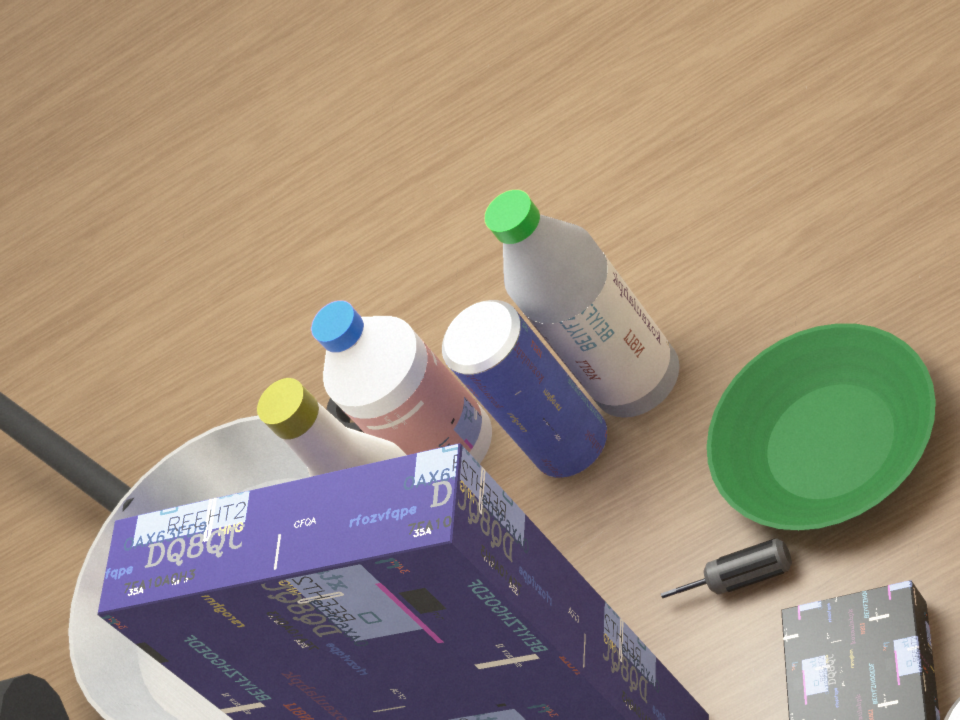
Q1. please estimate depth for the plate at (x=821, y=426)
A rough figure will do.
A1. 4 ft.

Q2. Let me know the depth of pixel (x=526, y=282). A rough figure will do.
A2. 4 ft.

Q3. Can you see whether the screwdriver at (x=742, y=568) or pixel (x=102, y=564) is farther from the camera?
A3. Pixel (x=102, y=564).

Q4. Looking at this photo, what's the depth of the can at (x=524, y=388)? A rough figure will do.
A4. 4 ft.

